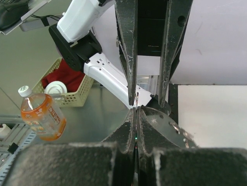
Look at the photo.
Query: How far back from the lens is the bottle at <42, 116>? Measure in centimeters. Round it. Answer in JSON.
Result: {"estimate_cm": 51}
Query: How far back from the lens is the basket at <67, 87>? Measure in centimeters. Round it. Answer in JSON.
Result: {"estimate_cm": 74}
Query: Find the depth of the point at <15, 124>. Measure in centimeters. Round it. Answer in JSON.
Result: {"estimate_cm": 70}
